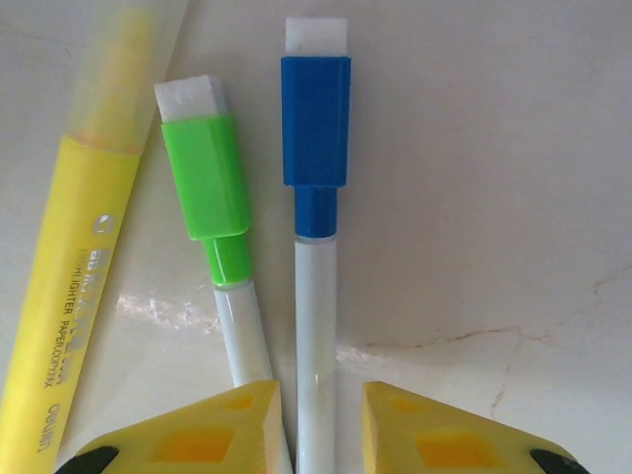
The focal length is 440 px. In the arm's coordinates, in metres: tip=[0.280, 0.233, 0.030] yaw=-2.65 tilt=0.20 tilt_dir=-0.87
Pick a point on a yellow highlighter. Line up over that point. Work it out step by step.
Yellow highlighter: pixel (68, 313)
Going straight down, the gripper lands at: (323, 373)
Error right in the picture ≈ -0.056 m
Error up in the picture ≈ 0.018 m
Picture right, in the arm's axes = (cos(yaw), sin(yaw)) = (cos(-2.65), sin(-2.65)) = (-0.882, -0.472)
Picture up, in the arm's axes = (-sin(yaw), cos(yaw)) = (0.472, -0.882)
Move = error right * picture right + error up * picture up = -0.056 * (-0.882, -0.472) + 0.018 * (0.472, -0.882) = (0.058, 0.011) m
Target = tip + move = (0.280, 0.233) + (0.058, 0.011) = (0.338, 0.244) m
Length of the move = sqrt(0.058^2 + 0.011^2) = 0.059 m
Lined up already (within 0.02 m)? 0.059 >= 0.02, so no
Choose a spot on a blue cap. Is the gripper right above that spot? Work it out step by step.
Blue cap: pixel (316, 119)
Going straight down, the gripper lands at: (323, 373)
Error right in the picture ≈ -0.001 m
Error up in the picture ≈ 0.059 m
Picture right, in the arm's axes = (cos(yaw), sin(yaw)) = (cos(-2.65), sin(-2.65)) = (-0.882, -0.472)
Picture up, in the arm's axes = (-sin(yaw), cos(yaw)) = (0.472, -0.882)
Move = error right * picture right + error up * picture up = -0.001 * (-0.882, -0.472) + 0.059 * (0.472, -0.882) = (0.029, -0.052) m
Target = tip + move = (0.280, 0.233) + (0.029, -0.052) = (0.309, 0.181) m
Length of the move = sqrt(0.029^2 + (-0.052)^2) = 0.060 m
Lined up (within 0.02 m)? 0.060 >= 0.02, so no
